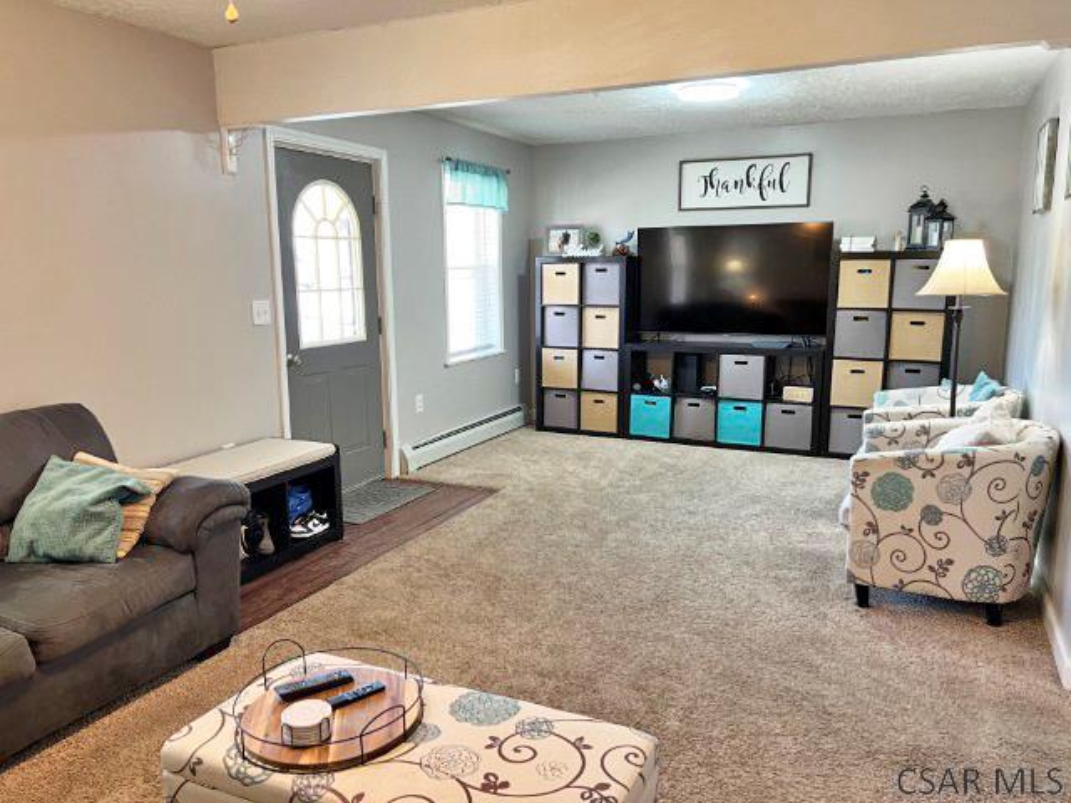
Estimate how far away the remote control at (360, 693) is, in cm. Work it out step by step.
Opposite edges: (330, 705), (384, 683)
Real size parallel to the image plane ≈ 13.6 cm
Size in the image = √((384 − 330)² + (705 − 683)²) = 58 px
Focal length ≈ 780 px
Distance from the camera = focal length × real size / size in the image = 780 × 13.6 / 58 = 182.9 cm
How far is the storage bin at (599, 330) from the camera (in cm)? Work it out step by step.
Opposite edges: (601, 307), (601, 349)
Real size parallel to the image plane ≈ 34.1 cm
Size in the image = 349 − 307 = 42 px
Distance from the camera = focal length × real size / size in the image = 780 × 34.1 / 42 = 633.3 cm
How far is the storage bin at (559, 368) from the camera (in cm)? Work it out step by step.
Opposite edges: (559, 348), (559, 389)
Real size parallel to the image plane ≈ 33.7 cm
Size in the image = 389 − 348 = 41 px
Distance from the camera = focal length × real size / size in the image = 780 × 33.7 / 41 = 641.1 cm
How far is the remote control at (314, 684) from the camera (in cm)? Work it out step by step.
Opposite edges: (276, 695), (351, 675)
Real size parallel to the image plane ≈ 18.5 cm
Size in the image = √((351 − 276)² + (695 − 675)²) = 78 px
Distance from the camera = focal length × real size / size in the image = 780 × 18.5 / 78 = 185.0 cm
